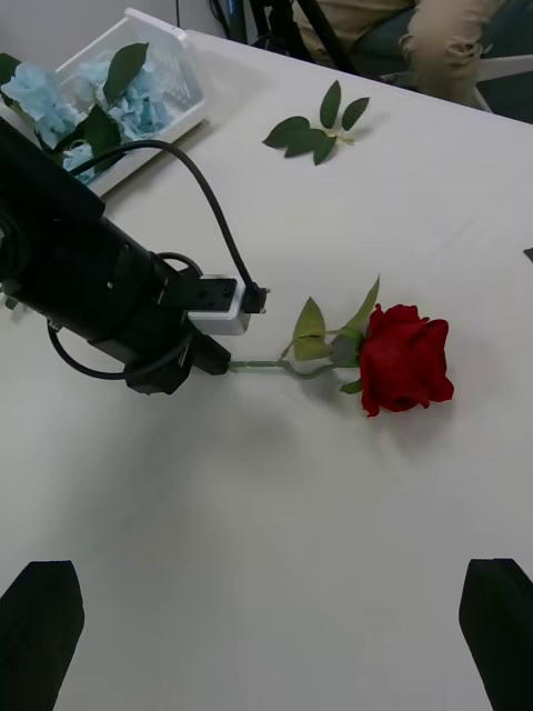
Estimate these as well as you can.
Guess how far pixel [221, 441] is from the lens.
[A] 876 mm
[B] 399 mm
[B] 399 mm
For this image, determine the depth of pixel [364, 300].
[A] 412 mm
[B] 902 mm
[A] 412 mm
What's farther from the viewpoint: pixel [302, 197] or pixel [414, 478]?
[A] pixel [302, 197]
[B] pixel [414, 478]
[A] pixel [302, 197]
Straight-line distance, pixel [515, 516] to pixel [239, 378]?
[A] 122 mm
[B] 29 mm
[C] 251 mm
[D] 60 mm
[C] 251 mm
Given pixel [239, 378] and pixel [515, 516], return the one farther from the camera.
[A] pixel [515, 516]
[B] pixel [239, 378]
[B] pixel [239, 378]
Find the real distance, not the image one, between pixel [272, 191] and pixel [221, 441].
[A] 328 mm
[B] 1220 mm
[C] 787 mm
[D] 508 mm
[A] 328 mm
